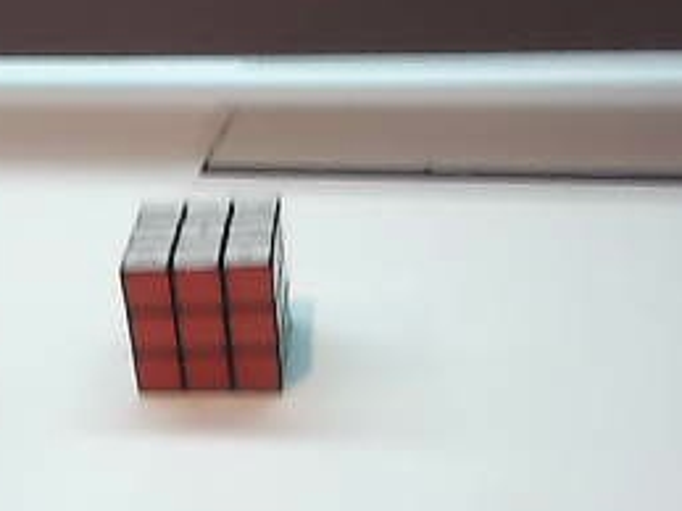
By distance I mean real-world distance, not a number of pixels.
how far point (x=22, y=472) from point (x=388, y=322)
roughly 166 mm
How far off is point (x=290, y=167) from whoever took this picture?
I'd estimate 645 mm.
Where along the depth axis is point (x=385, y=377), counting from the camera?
The depth is 468 mm.
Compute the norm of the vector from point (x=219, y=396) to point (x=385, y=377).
roughly 65 mm
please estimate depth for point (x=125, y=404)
It's about 455 mm away.
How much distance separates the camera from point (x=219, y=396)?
It's roughly 459 mm from the lens.
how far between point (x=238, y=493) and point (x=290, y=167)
Close to 270 mm.
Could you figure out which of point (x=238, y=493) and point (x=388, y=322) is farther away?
Point (x=388, y=322) is the more distant one.
